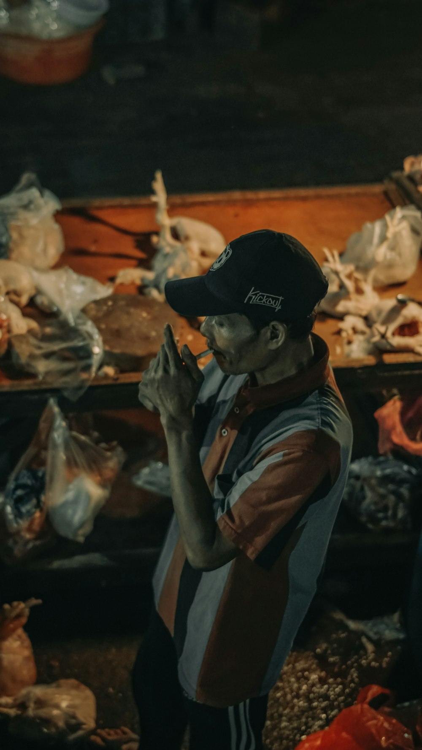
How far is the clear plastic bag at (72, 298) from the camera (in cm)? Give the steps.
Edge pixels: (32, 269), (76, 316)
Real span ~ 27.6 cm
Apparent span = sqrt((76 - 32)**2 + (316 - 269)**2) = 64 px
Focal length ~ 720 px
Distance = focal length * real span / apparent span = 720 * 27.6 / 64 = 310.5 cm
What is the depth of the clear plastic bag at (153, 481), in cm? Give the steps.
Edge pixels: (132, 479), (169, 479)
Real span ~ 17.2 cm
Apparent span = 169 - 132 = 37 px
Distance = focal length * real span / apparent span = 720 * 17.2 / 37 = 334.7 cm
